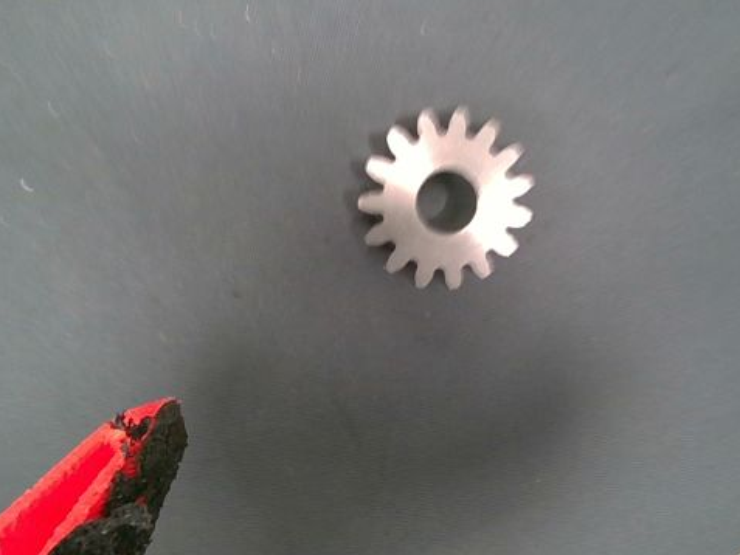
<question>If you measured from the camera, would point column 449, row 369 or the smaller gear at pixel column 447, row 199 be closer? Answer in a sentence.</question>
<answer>Of point column 449, row 369 and the smaller gear at pixel column 447, row 199, the lower depth value goes to the smaller gear at pixel column 447, row 199.</answer>
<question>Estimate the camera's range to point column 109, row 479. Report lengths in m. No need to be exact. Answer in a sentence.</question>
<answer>From the lens, point column 109, row 479 is about 0.08 meters away.</answer>
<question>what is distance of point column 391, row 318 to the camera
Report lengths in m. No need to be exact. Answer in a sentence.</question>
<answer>From the lens, point column 391, row 318 is about 0.18 meters away.</answer>
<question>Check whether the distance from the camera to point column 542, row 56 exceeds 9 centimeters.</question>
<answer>yes</answer>
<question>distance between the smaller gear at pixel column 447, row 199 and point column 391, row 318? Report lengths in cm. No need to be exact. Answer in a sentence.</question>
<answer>The segment joining the smaller gear at pixel column 447, row 199 and point column 391, row 318 has a length of 4 centimeters.</answer>
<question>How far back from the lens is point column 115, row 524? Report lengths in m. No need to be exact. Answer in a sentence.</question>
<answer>Seen from the camera, point column 115, row 524 lies at a depth of 0.07 meters.</answer>
